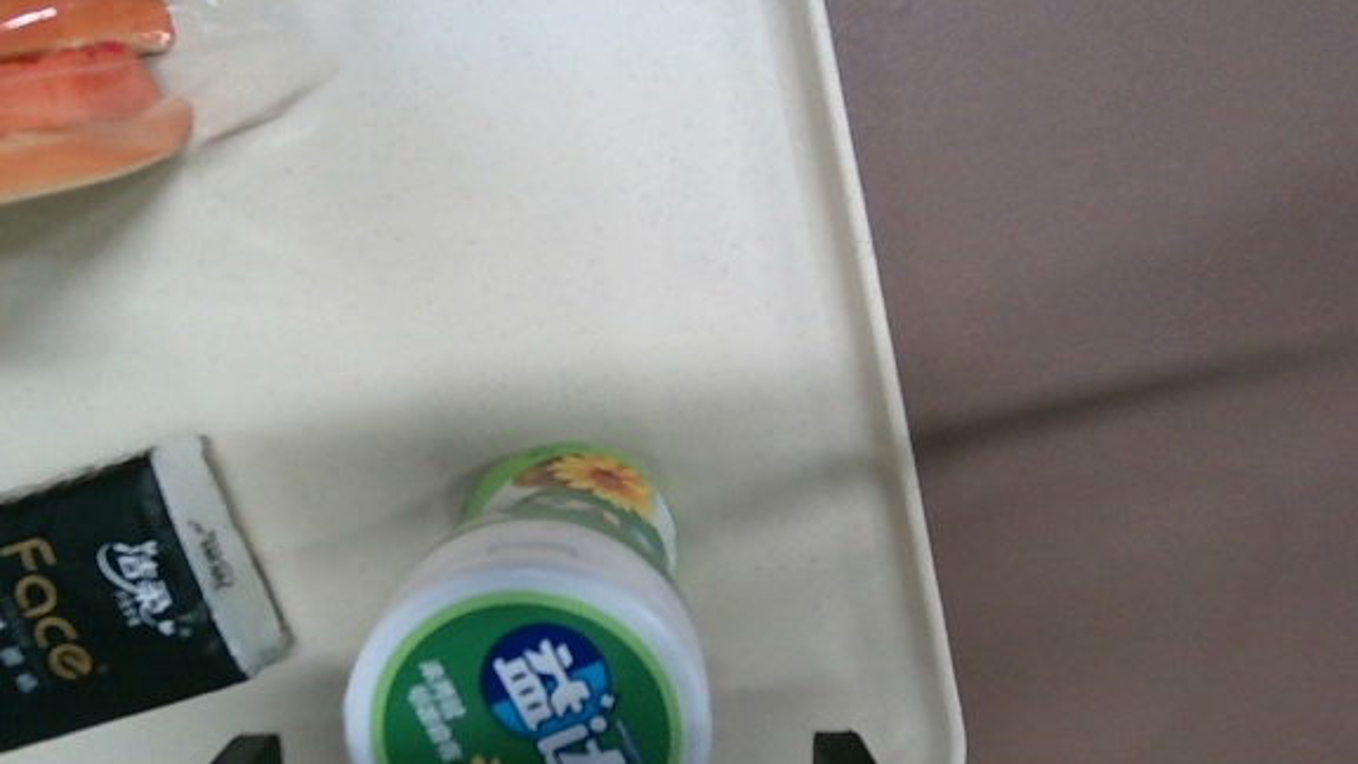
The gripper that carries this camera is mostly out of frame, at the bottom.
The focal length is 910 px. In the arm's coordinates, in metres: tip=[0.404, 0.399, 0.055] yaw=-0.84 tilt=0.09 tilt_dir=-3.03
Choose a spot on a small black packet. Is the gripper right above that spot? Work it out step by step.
Small black packet: at (67, 628)
Where the gripper would land: (556, 742)
Offset right in the image: about -0.107 m
Offset up in the image: about 0.006 m
Image right, in the arm's axes = (cos(yaw), sin(yaw)) = (cos(-0.84), sin(-0.84)) = (0.667, -0.745)
Image up, in the arm's axes = (-sin(yaw), cos(yaw)) = (0.745, 0.667)
Move = offset right * image right + offset up * image up = -0.107 * (0.667, -0.745) + 0.006 * (0.745, 0.667) = (-0.067, 0.084) m
New position = tip + move = (0.404, 0.399) + (-0.067, 0.084) = (0.337, 0.483) m
Distance to move = sqrt((-0.067)^2 + 0.084^2) = 0.107 m
Lined up (within 0.02 m)? 0.107 >= 0.02, so no
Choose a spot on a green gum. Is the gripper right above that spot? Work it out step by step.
Green gum: at (529, 718)
Where the gripper would land: (556, 742)
Offset right in the image: about -0.001 m
Offset up in the image: about 0.016 m
Image right, in the arm's axes = (cos(yaw), sin(yaw)) = (cos(-0.84), sin(-0.84)) = (0.667, -0.745)
Image up, in the arm's axes = (-sin(yaw), cos(yaw)) = (0.745, 0.667)
Move = offset right * image right + offset up * image up = -0.001 * (0.667, -0.745) + 0.016 * (0.745, 0.667) = (0.011, 0.011) m
New position = tip + move = (0.404, 0.399) + (0.011, 0.011) = (0.415, 0.410) m
Distance to move = sqrt(0.011^2 + 0.011^2) = 0.016 m
Lined up (within 0.02 m)? 0.016 < 0.02, so yes
